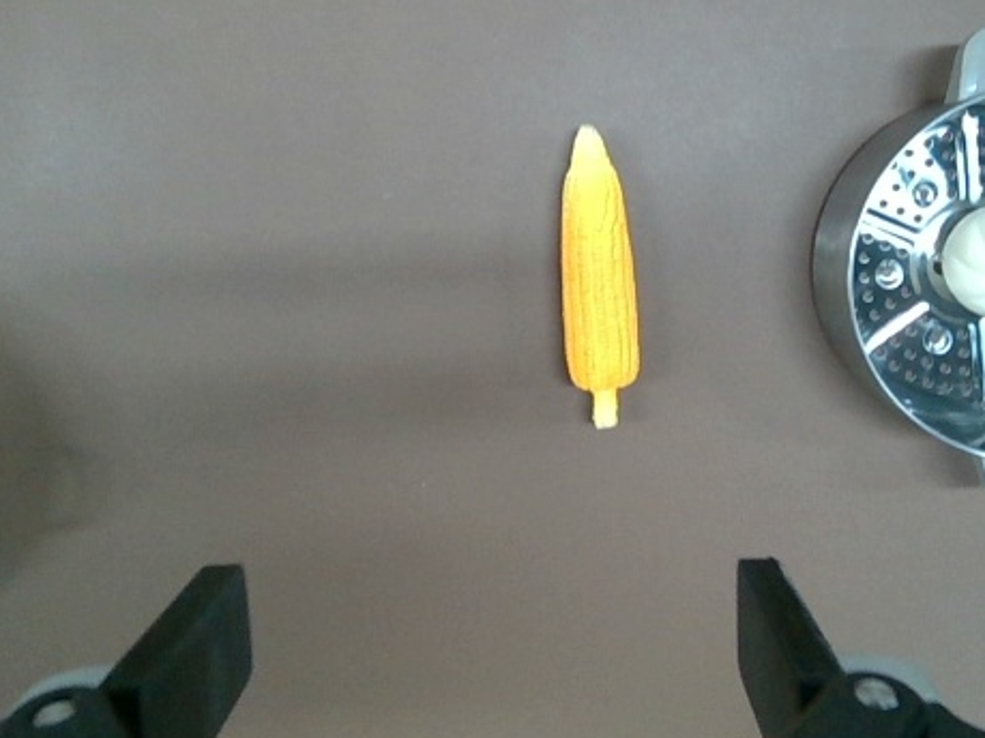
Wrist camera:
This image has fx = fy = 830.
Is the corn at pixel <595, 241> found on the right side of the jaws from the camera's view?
yep
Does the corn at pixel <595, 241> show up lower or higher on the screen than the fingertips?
higher
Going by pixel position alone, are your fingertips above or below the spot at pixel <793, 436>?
below
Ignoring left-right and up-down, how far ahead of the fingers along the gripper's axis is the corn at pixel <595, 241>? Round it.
39 cm
